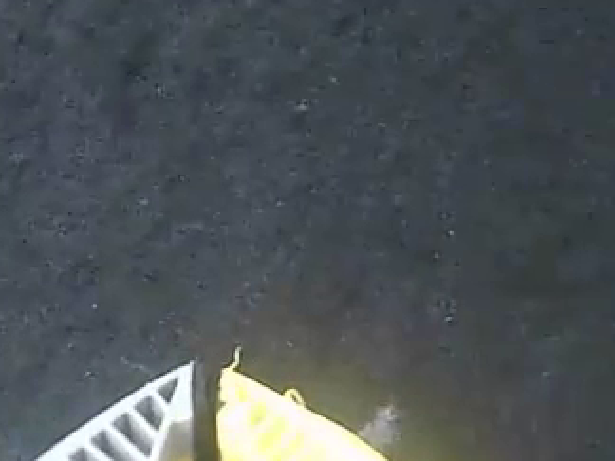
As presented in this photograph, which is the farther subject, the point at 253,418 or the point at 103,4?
the point at 103,4

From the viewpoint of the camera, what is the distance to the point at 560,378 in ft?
0.59

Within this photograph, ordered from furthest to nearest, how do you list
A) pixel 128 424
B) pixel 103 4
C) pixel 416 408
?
pixel 103 4, pixel 416 408, pixel 128 424

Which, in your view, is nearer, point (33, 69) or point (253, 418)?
point (253, 418)

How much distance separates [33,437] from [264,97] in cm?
9.6

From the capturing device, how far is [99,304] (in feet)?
0.62

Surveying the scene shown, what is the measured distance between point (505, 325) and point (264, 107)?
78 millimetres

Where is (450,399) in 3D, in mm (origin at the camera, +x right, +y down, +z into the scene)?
(30, 35, 178)

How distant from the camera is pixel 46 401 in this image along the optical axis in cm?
17.9

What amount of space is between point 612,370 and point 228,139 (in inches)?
3.97

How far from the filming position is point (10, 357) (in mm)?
183

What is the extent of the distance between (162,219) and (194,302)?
23 mm

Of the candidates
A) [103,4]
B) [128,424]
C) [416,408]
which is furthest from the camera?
[103,4]

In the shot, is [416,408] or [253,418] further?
[416,408]

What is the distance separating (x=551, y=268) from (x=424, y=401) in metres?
0.04

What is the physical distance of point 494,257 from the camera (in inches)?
7.59

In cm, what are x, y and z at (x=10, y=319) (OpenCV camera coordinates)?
(-6.5, 2.0, 18.7)

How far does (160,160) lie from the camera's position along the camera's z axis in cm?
20.6

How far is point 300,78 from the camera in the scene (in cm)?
21.6

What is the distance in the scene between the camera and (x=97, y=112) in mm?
213

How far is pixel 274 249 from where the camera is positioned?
195mm

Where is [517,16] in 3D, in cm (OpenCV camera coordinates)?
(5.3, -5.4, 22.4)

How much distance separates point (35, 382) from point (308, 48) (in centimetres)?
10.5
